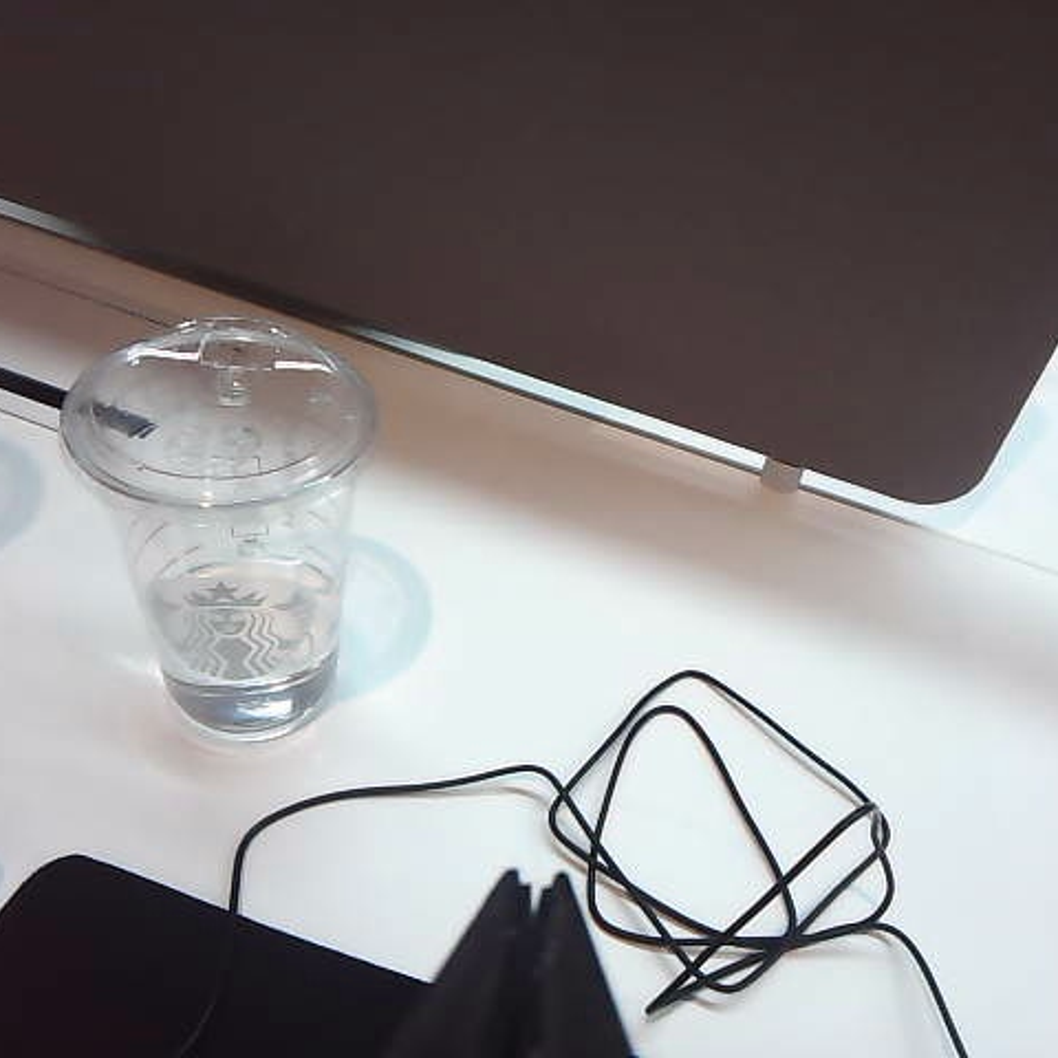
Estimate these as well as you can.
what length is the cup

15.1 centimeters

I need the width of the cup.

8.2 centimeters

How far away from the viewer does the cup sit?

32.3 centimeters

